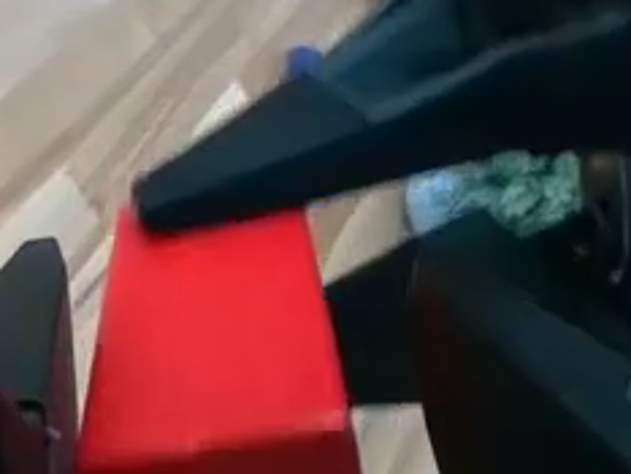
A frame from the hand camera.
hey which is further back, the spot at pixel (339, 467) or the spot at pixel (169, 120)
The spot at pixel (169, 120).
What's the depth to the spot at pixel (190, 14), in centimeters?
Approximately 50.7 cm.
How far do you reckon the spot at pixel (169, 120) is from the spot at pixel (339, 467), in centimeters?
Approximately 40.6 cm.
